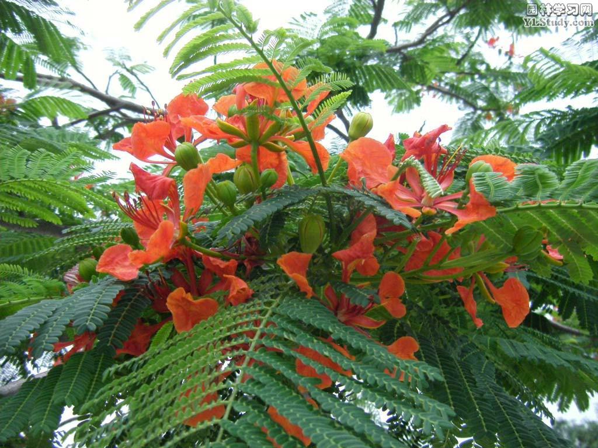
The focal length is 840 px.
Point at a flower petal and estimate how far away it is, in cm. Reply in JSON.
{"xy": [195, 188], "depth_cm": 61.1}
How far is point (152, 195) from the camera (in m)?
0.62
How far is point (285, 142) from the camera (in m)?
0.65
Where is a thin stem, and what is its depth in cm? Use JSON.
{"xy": [243, 368], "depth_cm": 50.2}
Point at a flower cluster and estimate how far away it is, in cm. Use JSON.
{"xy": [342, 262], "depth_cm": 60.2}
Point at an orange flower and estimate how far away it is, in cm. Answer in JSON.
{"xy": [163, 131], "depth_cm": 66.5}
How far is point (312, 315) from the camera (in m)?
0.55
